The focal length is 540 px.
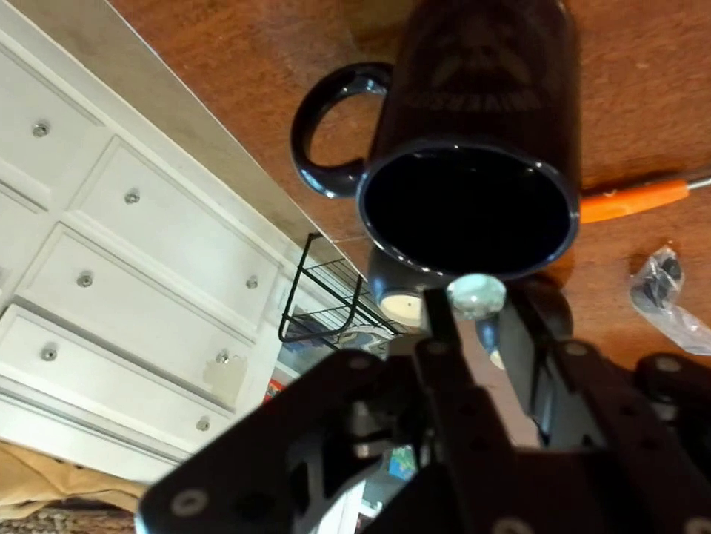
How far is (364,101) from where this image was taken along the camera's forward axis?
28.9cm

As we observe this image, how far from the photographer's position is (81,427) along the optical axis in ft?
4.144

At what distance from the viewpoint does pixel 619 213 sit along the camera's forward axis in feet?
0.964

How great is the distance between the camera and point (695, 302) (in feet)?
1.211

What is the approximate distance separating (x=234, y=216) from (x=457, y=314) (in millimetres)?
1592

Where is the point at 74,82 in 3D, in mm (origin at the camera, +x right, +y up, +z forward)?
(-699, 459, 1381)

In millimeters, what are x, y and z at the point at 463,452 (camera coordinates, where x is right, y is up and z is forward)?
(17, -29, 85)

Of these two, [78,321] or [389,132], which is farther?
[78,321]

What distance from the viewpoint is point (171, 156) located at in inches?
61.35

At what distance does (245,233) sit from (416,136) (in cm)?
158.1

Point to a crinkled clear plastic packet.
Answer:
[678, 312]

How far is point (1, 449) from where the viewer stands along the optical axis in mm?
1211

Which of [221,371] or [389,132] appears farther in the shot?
[221,371]

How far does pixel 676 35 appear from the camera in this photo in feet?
0.722

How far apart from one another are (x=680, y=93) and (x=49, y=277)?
132.1 centimetres

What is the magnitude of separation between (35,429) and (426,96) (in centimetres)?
130.6

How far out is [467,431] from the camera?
3.56 inches

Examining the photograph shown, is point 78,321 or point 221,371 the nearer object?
point 78,321
